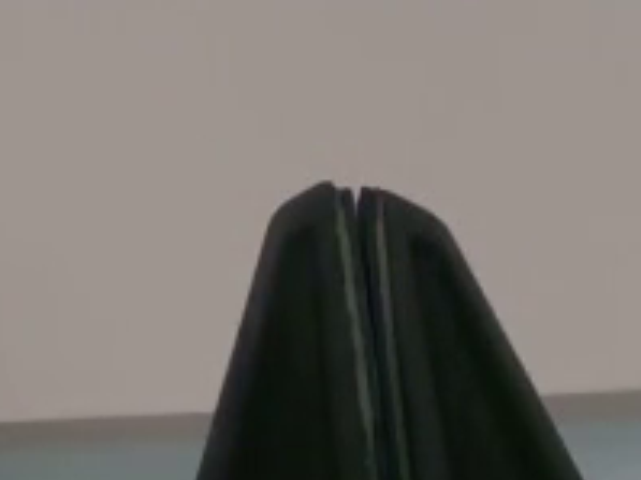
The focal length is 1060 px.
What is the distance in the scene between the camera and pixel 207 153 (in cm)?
44.3

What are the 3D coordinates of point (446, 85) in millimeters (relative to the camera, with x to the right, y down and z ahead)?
(55, -70, 475)

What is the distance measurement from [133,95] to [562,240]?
19.4 centimetres

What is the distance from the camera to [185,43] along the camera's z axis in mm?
487

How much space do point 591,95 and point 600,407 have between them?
6.24 inches

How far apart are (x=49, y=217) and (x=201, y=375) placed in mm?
97

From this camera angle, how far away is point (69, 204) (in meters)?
0.421

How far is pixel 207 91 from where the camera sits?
1.530 ft

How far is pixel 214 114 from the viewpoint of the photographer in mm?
457

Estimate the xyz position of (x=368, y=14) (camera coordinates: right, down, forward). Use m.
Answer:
(0.022, -0.109, 0.506)

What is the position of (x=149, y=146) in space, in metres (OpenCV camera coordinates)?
(-0.073, -0.040, 0.444)

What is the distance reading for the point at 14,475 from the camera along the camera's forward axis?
0.389 meters

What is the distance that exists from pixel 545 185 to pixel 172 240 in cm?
15.4

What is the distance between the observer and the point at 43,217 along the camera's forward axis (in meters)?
0.416

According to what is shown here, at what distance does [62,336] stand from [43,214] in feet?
0.199

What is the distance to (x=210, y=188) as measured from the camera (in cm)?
42.9

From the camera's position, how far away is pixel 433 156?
44.5 centimetres
